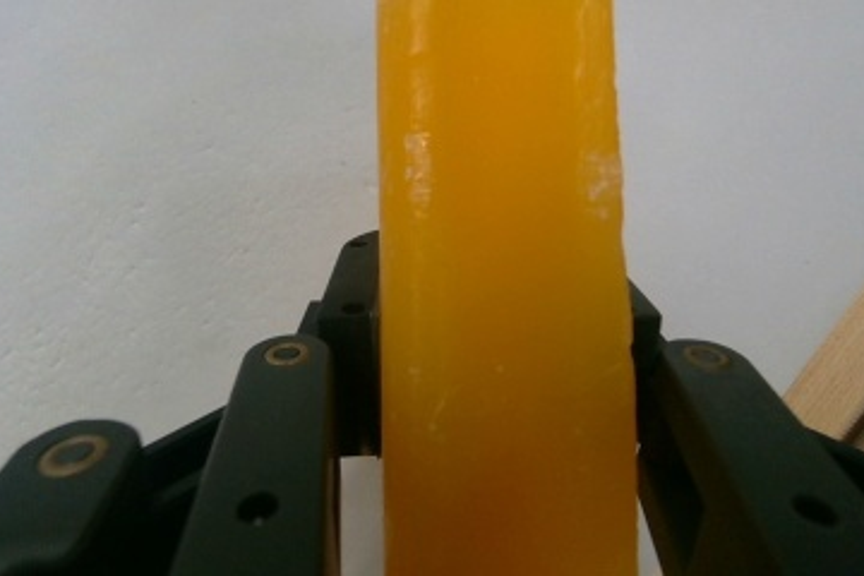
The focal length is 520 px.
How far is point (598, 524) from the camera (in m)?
0.07
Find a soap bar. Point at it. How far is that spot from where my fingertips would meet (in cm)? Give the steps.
Where the fingertips would meet: pixel (455, 265), depth ~ 10.8 cm
Soap bar: pixel (512, 435), depth ~ 7.2 cm
Forward = object depth - fingertip depth = 7.2 - 10.8 = -3.6 cm
Right of the fingertips ~ 0.6 cm
Down from the fingertips ~ 2.5 cm
Total distance = sqrt(forward**2 + right**2 + down**2) = sqrt((-3.6)**2 + 0.6**2 + 2.5**2) = 4.4 cm
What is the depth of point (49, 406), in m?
0.13
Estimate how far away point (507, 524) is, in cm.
7.2
